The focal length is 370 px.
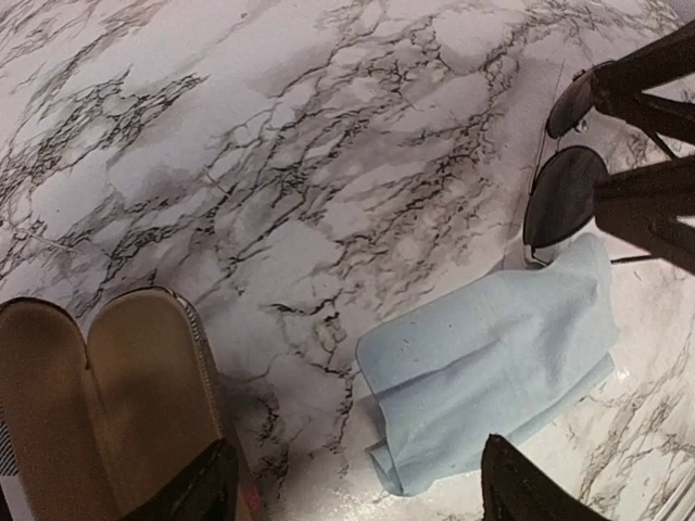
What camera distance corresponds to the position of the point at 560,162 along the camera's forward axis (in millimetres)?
151

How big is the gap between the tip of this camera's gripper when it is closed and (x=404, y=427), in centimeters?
6.2

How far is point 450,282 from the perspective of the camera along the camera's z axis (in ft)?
0.539

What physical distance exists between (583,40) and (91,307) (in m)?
0.377

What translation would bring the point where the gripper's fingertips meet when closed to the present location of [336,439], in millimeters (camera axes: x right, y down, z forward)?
(-9, 20, 53)

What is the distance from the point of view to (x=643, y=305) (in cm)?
17.2

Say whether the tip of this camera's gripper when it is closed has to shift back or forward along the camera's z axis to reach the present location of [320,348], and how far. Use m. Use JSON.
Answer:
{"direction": "forward", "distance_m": 0.061}

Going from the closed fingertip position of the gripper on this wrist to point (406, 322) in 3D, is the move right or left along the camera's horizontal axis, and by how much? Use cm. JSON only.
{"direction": "right", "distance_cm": 2.2}

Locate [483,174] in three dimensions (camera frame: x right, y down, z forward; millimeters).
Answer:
(67, -48, 178)

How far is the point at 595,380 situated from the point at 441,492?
10.0 centimetres

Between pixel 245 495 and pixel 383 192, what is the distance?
0.467 feet

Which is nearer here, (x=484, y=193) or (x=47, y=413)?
(x=47, y=413)

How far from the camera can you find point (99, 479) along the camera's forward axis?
0.105 m

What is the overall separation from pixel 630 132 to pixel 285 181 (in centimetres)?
23.8

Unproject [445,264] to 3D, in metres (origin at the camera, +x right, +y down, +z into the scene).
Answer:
(0.042, -0.002, 0.166)

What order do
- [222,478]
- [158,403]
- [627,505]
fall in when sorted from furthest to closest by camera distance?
[627,505] → [158,403] → [222,478]

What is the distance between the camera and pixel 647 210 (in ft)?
0.199

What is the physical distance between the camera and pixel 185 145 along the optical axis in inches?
6.57

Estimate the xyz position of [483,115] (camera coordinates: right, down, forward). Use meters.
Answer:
(0.073, -0.086, 0.186)

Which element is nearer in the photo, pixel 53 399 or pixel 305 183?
pixel 53 399

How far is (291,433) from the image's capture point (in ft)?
0.475

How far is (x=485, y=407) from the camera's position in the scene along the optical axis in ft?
0.505

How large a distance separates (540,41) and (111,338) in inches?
12.37

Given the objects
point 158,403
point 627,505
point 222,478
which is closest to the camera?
point 222,478

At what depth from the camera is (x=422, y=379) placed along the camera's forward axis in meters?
0.154

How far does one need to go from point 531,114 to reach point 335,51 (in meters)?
0.122

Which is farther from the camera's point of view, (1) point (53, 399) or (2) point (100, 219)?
(2) point (100, 219)
